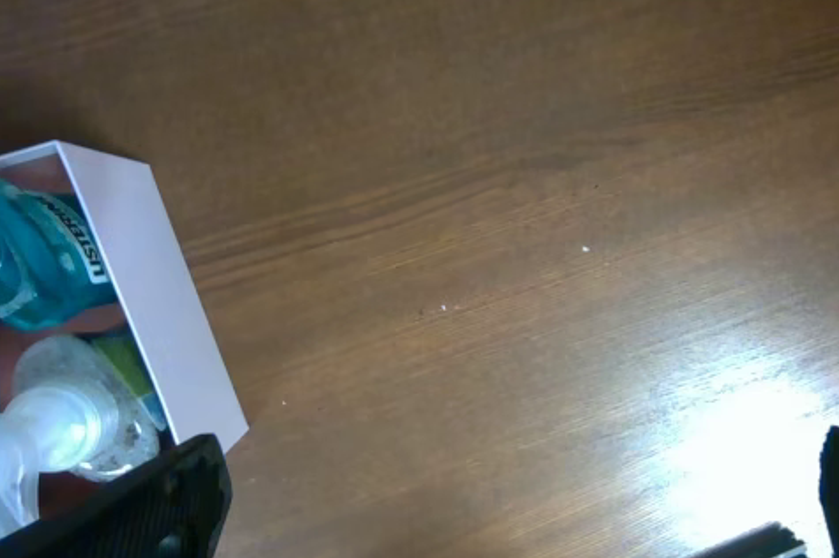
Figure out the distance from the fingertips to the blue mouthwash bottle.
10.2 inches
